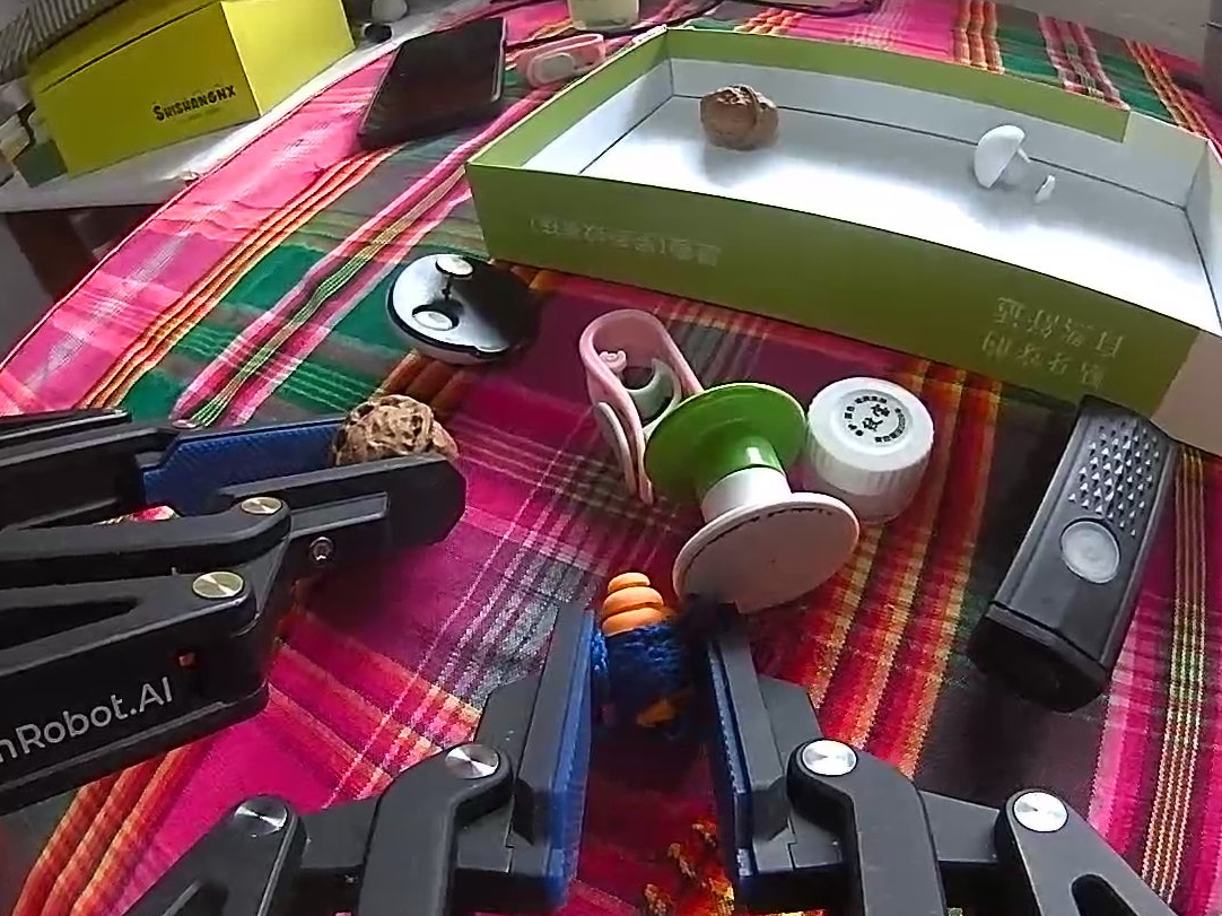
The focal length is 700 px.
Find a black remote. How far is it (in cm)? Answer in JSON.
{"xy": [1048, 635], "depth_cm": 9.9}
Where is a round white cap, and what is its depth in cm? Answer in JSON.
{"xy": [866, 426], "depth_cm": 13.5}
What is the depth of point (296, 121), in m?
0.365
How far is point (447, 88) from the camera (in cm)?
32.1
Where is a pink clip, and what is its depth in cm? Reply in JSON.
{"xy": [621, 340], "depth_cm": 16.6}
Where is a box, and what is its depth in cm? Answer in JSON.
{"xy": [214, 44], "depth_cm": 34.9}
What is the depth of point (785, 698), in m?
0.095
